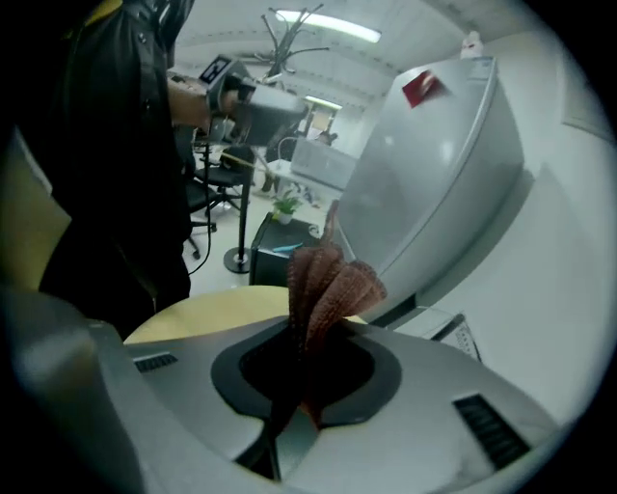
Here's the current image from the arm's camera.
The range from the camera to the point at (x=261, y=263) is 74 cm.
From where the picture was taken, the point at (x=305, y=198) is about 266 cm away.
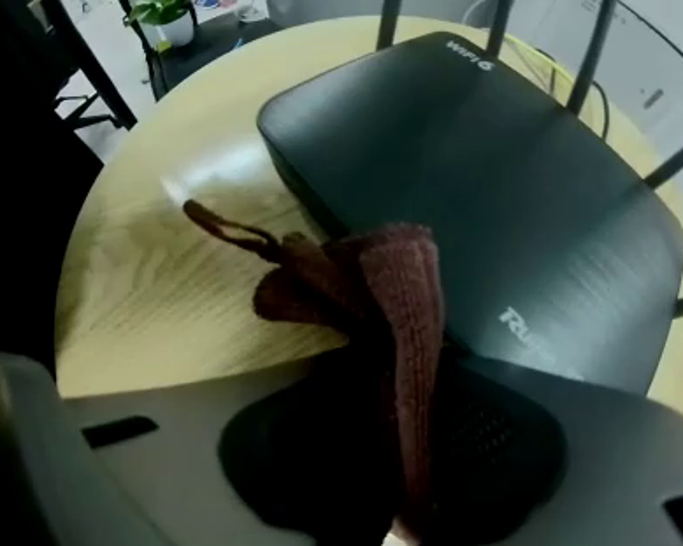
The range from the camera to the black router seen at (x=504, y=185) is 11 cm.
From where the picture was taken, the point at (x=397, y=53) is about 13 cm away.
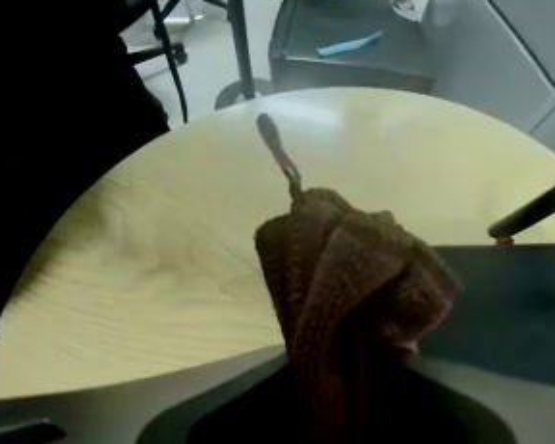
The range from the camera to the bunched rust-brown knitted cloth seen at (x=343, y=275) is 9 cm.
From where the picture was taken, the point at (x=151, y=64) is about 127 cm away.
